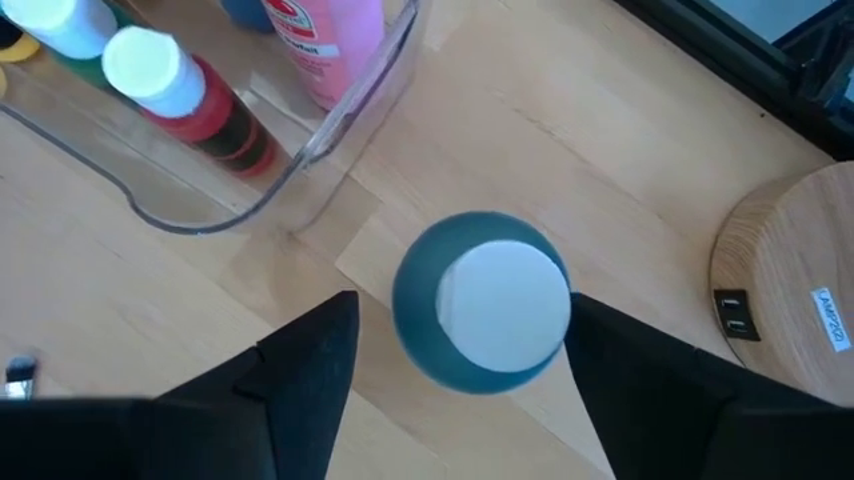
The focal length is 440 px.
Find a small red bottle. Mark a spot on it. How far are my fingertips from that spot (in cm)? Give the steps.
Where the fingertips would meet: pixel (466, 311), depth ≈ 10.9 cm
Small red bottle: pixel (184, 98), depth ≈ 16.5 cm
Forward = object depth - fingertip depth = 16.5 - 10.9 = 5.6 cm
Right of the fingertips ≈ -10.2 cm
Down from the fingertips ≈ -7.2 cm
Distance = √(forward² + right² + down²) = √(5.6² + (-10.2)² + (-7.2)²) = 13.7 cm
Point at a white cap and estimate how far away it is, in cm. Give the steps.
Location: (502, 299)
Edge pixels: (458, 259), (553, 353)
Size in pixels = √((553 - 458)² + (353 - 259)²) = 134 px
Actual size ≈ 2.8 cm
Distance = focal length · actual size / size in pixels = 440 · 2.8 / 134 = 9.2 cm
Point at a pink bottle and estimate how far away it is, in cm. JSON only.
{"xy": [330, 28], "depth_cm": 16.8}
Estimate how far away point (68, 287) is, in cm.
24.1
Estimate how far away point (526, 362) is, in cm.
9.0
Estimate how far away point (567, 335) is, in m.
0.103
